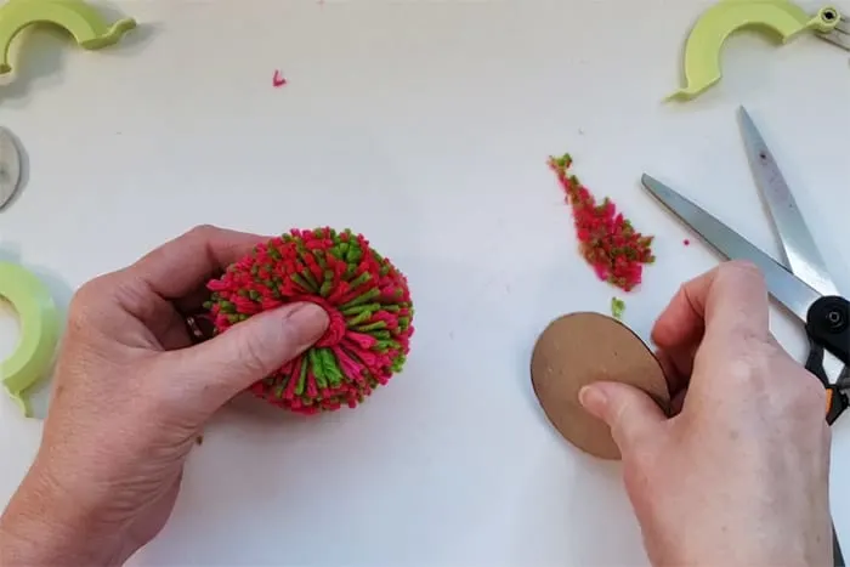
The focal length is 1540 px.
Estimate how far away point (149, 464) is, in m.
0.599
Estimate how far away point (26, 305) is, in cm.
67.0
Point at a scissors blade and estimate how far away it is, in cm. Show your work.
Location: (785, 211)
Edges: (738, 109), (823, 294)
Size in the image = √((823 − 738)² + (294 − 109)²) = 204 px
Actual size ≈ 9.0 cm
Depth = focal length × actual size / size in the image = 1540 × 9.0 / 204 = 67.9 cm
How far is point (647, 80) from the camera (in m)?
0.710
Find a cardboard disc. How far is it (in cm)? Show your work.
Location: (588, 364)
Edges: (582, 449), (598, 313)
Size in the image = √((598 − 582)² + (449 − 313)²) = 137 px
Actual size ≈ 5.8 cm
Depth = focal length × actual size / size in the image = 1540 × 5.8 / 137 = 65.2 cm
